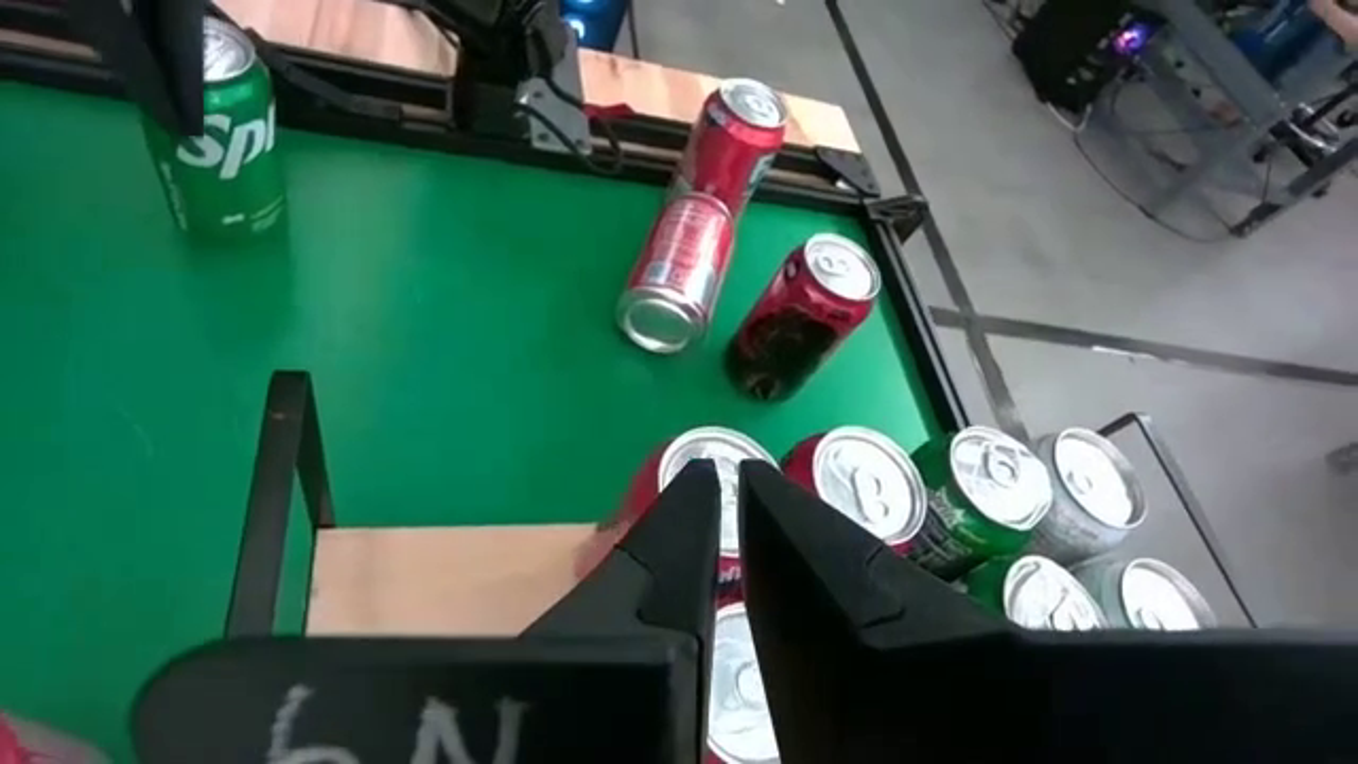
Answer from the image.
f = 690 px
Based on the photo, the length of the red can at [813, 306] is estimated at 12.5 cm.
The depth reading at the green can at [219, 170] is 38.3 cm.
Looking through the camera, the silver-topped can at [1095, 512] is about 33.0 cm away.
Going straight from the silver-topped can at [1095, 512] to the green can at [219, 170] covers 49.4 cm.
